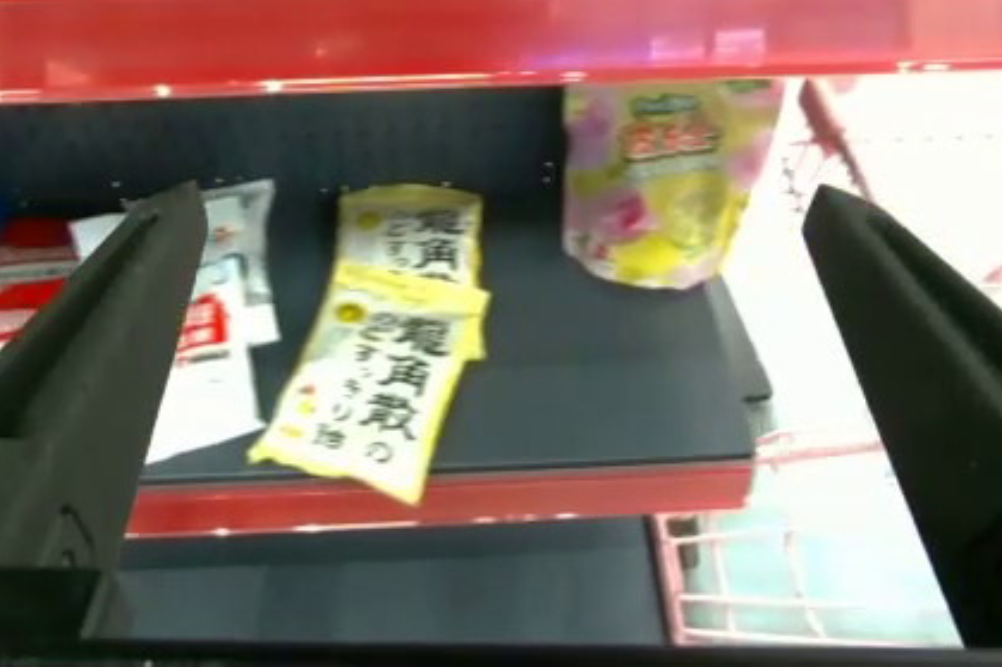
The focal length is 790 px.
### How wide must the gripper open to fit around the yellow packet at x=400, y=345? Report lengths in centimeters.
12.3 cm

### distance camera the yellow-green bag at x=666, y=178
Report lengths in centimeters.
Somewhere near 63.8 cm.

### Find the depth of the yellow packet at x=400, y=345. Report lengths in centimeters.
The depth is 63.0 cm.

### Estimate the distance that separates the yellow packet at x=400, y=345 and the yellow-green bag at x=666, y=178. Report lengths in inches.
That's roughly 10.0 in.

